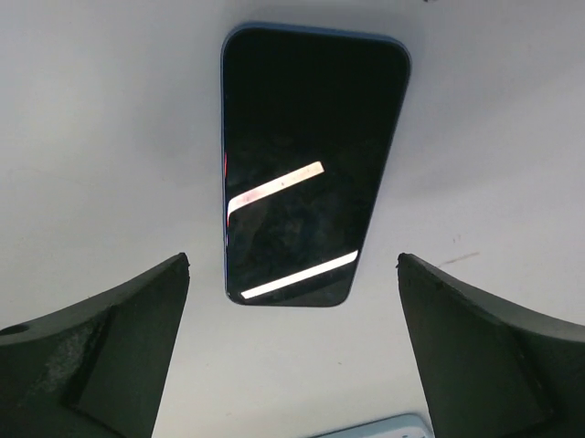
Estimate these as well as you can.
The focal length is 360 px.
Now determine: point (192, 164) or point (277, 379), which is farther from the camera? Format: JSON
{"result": "point (277, 379)"}

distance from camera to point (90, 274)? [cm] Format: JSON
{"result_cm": 20.1}

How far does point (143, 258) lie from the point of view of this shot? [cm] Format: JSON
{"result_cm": 19.4}

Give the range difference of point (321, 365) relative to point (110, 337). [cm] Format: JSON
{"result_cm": 18.1}

